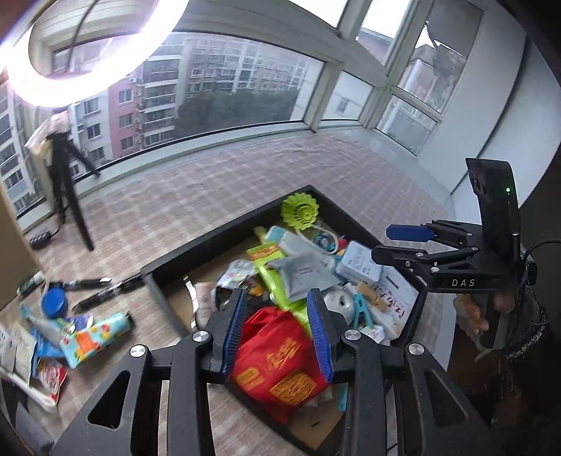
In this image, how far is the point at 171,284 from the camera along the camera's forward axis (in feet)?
0.870

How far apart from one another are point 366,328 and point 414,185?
32.90 inches

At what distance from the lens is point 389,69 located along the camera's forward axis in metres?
0.886

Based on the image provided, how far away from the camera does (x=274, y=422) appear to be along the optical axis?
6.13 inches

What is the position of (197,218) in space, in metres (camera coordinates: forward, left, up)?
(0.358, 0.139, 0.035)

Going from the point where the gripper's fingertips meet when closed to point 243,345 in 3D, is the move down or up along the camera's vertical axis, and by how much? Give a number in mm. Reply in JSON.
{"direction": "down", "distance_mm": 79}

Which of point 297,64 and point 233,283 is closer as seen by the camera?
point 233,283

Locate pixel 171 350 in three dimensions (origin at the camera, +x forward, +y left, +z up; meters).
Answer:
(0.070, 0.042, -0.045)

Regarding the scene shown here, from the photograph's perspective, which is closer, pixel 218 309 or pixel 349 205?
pixel 218 309

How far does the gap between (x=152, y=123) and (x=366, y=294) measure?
1.779ft

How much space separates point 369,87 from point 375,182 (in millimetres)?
856

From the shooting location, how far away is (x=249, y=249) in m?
0.312

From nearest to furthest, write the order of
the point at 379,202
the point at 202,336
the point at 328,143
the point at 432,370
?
the point at 432,370 → the point at 202,336 → the point at 379,202 → the point at 328,143

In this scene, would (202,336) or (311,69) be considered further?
(311,69)

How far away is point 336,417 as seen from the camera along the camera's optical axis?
0.200 m

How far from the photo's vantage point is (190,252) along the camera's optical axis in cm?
26.4

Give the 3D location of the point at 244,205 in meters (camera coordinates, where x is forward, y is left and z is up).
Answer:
(0.411, 0.064, 0.063)

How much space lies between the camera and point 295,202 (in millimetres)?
370

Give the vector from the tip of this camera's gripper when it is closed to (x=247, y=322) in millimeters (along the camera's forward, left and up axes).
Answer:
(92, 33, -58)

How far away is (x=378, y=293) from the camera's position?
0.308 meters

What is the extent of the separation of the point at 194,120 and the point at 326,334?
561mm

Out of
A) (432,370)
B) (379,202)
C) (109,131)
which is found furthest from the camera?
(379,202)

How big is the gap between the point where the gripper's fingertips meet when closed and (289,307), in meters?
0.133

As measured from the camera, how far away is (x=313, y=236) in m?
0.396

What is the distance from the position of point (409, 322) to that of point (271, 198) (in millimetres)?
359

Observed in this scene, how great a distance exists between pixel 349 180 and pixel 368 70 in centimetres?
71.9

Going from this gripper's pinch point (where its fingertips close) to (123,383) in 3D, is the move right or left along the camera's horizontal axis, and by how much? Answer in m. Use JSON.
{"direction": "left", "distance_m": 0.053}
